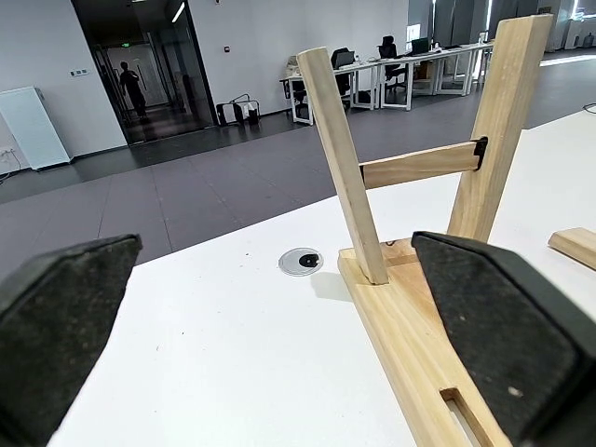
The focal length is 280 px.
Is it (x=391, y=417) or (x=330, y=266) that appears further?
(x=330, y=266)

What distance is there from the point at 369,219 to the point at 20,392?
0.25 m

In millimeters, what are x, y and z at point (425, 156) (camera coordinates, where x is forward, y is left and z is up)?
(253, -116, 70)

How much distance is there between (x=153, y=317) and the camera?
1.123ft

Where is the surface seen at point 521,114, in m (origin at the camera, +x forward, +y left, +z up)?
(0.235, -0.188, 0.101)

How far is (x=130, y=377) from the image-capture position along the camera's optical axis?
0.887 ft

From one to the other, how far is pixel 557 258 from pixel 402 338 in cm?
24.8

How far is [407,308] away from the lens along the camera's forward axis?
263 mm

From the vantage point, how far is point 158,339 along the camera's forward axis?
1.015ft

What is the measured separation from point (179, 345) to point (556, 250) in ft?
1.50

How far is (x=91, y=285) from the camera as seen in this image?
72 millimetres

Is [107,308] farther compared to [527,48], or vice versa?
[527,48]

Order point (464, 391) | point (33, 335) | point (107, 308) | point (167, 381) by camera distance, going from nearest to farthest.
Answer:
1. point (33, 335)
2. point (107, 308)
3. point (464, 391)
4. point (167, 381)

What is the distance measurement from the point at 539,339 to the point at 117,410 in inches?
12.05

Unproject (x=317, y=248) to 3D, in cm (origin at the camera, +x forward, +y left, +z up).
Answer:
(42.4, -3.2, -2.0)

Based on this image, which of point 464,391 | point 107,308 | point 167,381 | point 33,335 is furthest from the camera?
point 167,381

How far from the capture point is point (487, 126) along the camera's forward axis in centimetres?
25.2

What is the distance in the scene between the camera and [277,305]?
0.33 metres

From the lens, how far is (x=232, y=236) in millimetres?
492

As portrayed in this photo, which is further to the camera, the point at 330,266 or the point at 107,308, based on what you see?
the point at 330,266

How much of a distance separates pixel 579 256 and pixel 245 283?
1.302ft

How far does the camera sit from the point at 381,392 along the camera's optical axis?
223 millimetres

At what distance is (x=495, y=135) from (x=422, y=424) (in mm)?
237
